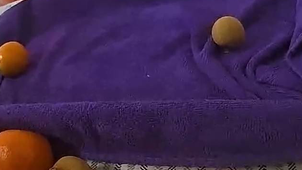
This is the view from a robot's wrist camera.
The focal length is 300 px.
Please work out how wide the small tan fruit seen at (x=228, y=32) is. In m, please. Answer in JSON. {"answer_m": 0.024}
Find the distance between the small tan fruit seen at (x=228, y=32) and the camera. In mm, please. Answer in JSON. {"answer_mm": 200}
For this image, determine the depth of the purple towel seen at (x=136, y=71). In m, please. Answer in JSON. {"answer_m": 0.210}
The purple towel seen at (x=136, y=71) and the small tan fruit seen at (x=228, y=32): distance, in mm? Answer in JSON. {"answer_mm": 72}
